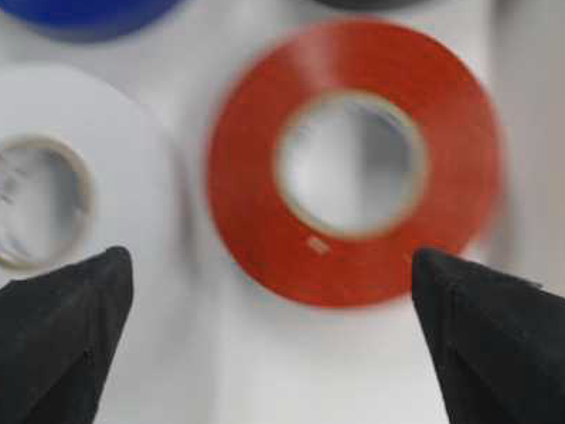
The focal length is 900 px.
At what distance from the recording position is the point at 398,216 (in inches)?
8.54

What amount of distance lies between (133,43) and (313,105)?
5.9 cm

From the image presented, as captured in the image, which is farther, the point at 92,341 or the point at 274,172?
the point at 274,172

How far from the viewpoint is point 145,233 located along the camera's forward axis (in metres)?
0.229

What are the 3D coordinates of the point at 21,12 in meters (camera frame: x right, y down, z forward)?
(-0.070, -0.053, 0.239)

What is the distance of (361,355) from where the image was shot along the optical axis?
0.234m

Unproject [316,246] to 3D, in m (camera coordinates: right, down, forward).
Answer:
(0.008, 0.008, 0.219)

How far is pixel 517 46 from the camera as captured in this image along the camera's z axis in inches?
9.23

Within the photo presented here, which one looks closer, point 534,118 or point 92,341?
point 92,341

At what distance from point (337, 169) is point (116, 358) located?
78 mm

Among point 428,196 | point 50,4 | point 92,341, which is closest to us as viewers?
point 92,341

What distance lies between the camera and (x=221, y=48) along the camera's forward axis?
246 mm

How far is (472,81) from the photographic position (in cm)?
21.8

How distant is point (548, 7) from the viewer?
23.4cm

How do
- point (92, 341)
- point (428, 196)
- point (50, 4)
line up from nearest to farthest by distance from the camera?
1. point (92, 341)
2. point (428, 196)
3. point (50, 4)

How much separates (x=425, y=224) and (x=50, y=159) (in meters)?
0.103

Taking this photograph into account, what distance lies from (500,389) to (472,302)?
14mm

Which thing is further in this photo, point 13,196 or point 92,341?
point 13,196

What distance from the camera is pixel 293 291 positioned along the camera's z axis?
0.720 feet

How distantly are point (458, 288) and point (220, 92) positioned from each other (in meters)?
0.126

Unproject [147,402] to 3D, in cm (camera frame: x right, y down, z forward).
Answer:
(-3.6, 5.1, 24.1)

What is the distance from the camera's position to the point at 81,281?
138mm

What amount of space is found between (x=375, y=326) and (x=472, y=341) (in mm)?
105
